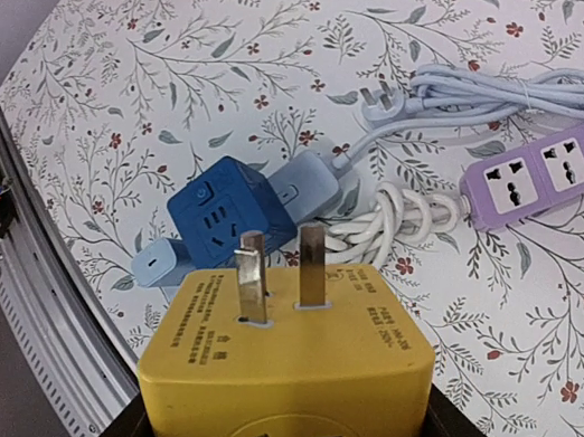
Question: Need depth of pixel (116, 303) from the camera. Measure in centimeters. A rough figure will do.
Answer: ~36 cm.

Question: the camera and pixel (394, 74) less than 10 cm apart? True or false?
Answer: False.

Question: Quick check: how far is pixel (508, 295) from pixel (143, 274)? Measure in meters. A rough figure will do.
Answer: ~0.28 m.

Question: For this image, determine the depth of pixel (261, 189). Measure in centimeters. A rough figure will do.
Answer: ~26 cm.

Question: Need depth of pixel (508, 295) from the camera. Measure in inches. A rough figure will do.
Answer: ~10 in.

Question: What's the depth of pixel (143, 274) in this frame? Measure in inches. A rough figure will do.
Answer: ~11 in.

